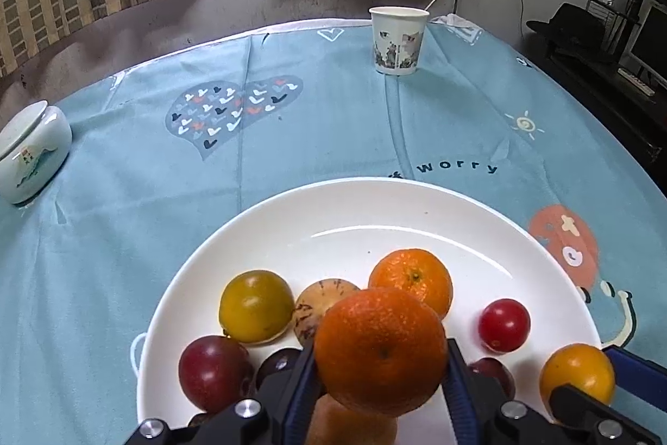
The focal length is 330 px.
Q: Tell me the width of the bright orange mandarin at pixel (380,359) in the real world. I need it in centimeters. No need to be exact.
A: 4 centimeters
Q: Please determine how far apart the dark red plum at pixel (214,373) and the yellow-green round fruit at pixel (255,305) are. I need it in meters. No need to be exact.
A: 0.04 meters
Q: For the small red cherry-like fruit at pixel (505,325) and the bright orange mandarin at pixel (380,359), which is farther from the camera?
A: the small red cherry-like fruit
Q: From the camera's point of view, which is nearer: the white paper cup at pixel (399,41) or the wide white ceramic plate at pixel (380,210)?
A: the wide white ceramic plate
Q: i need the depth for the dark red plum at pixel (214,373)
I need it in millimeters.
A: 134 millimeters
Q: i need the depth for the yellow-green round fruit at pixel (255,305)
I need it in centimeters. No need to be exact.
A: 16 centimeters
